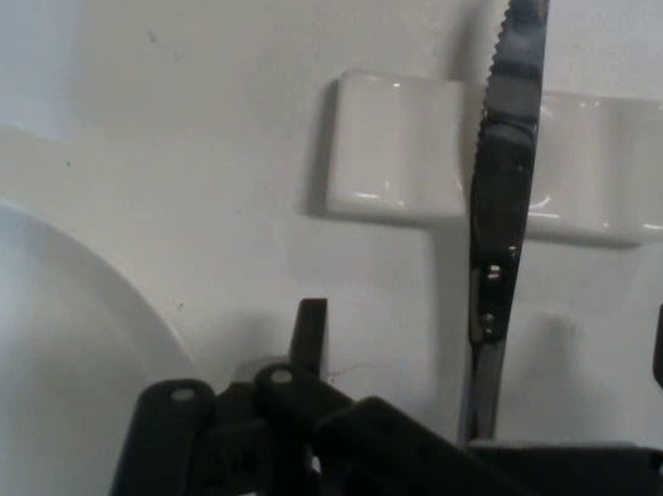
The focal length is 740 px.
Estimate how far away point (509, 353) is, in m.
0.221
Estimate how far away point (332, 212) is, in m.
0.219
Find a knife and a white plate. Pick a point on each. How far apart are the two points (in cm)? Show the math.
Knife: pixel (512, 101), depth ≈ 20.3 cm
White plate: pixel (62, 342), depth ≈ 20.4 cm
Gap in the image plane ≈ 13.9 cm
Depth gap = 20.4 - 20.3 = 0.1 cm
Total distance = √(gap in the image plane² + depth gap²) = √(13.9² + 0.1²) = 13.9 cm
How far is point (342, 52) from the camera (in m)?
0.222
